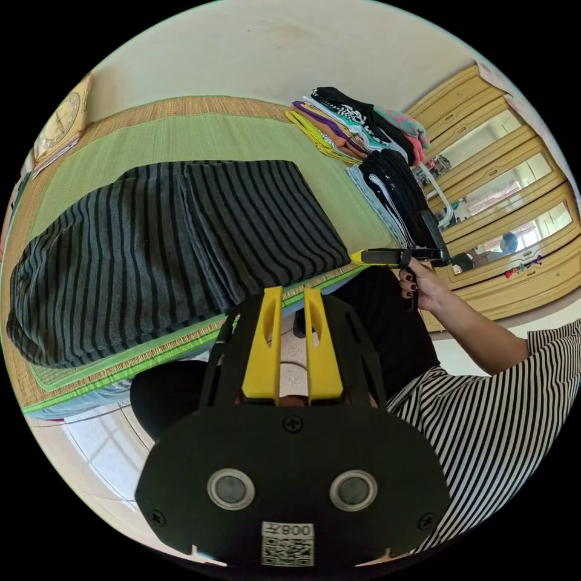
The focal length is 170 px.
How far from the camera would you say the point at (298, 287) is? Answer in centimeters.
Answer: 38.2 cm from the camera.
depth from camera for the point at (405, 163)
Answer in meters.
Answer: The depth is 0.567 m.
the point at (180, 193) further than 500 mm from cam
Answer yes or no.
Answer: No
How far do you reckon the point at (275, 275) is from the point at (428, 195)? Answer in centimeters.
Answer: Around 168.1 cm.
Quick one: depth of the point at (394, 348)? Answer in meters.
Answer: About 0.392 m from the camera.
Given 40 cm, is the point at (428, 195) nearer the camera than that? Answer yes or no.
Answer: No
